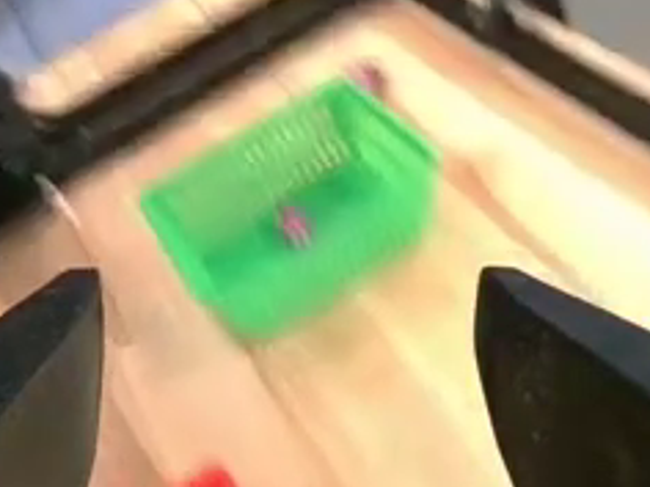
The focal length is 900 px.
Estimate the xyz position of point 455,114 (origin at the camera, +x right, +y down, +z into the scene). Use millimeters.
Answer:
(84, -86, 591)

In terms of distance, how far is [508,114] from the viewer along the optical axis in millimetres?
576

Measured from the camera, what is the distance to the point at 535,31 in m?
0.601

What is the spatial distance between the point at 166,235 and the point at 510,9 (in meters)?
0.282

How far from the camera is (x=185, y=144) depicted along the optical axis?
0.650m

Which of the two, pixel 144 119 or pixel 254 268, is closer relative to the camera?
pixel 254 268

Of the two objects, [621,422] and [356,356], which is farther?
[356,356]

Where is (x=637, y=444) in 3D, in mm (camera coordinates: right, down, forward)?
(25, 16, 77)

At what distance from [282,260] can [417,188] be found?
0.281 feet

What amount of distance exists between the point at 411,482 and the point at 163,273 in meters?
0.217

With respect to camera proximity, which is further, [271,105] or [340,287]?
[271,105]

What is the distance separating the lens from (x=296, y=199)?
58.0 centimetres

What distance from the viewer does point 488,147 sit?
561 millimetres

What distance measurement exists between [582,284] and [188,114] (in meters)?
0.329

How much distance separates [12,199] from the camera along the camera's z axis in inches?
25.24

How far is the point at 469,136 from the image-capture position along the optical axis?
0.573 meters

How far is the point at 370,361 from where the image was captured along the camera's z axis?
1.582 ft

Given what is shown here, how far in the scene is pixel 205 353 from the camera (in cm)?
51.5

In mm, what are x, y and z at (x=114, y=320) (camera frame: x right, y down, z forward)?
(-132, 48, 552)

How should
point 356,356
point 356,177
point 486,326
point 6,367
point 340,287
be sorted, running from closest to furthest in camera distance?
point 6,367
point 486,326
point 356,356
point 340,287
point 356,177

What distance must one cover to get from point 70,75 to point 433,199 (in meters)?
0.374

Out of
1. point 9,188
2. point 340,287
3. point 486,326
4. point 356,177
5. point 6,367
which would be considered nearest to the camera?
point 6,367

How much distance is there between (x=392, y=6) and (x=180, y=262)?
294mm
